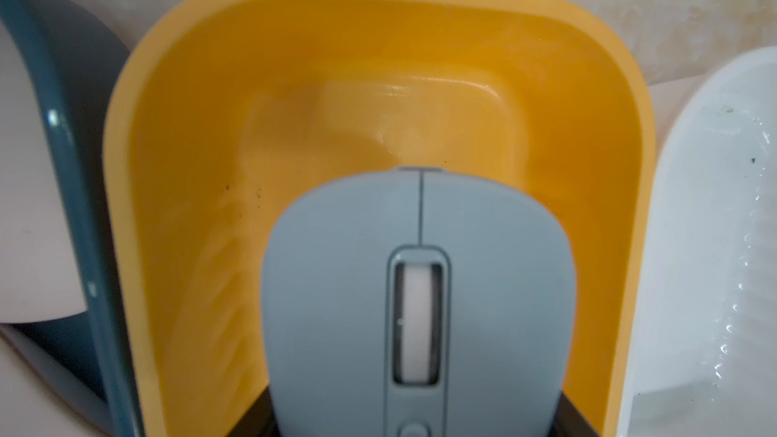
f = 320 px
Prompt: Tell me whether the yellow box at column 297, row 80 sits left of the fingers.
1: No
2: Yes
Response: 2: Yes

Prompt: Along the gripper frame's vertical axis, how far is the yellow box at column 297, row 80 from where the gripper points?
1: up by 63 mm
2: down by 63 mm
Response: 1: up by 63 mm

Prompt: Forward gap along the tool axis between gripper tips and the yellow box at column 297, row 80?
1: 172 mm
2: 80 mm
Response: 2: 80 mm

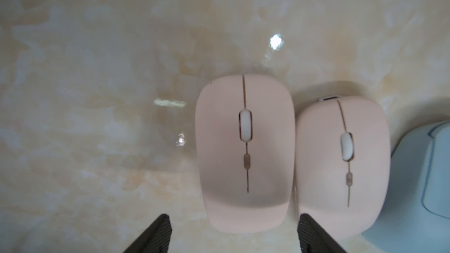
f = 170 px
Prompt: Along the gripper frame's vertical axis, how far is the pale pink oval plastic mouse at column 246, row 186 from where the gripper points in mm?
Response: Up by 17 mm.

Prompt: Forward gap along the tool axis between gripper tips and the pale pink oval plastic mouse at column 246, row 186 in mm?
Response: 11 mm.

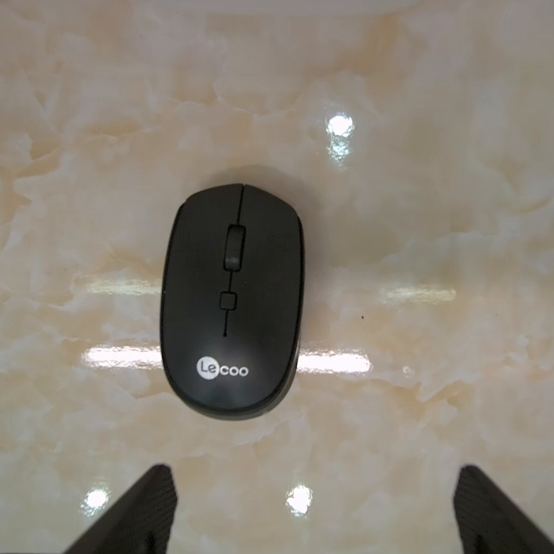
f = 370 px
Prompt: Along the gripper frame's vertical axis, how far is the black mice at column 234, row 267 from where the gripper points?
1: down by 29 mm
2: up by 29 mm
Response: 2: up by 29 mm

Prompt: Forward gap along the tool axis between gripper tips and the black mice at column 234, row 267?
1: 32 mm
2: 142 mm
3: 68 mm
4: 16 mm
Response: 3: 68 mm

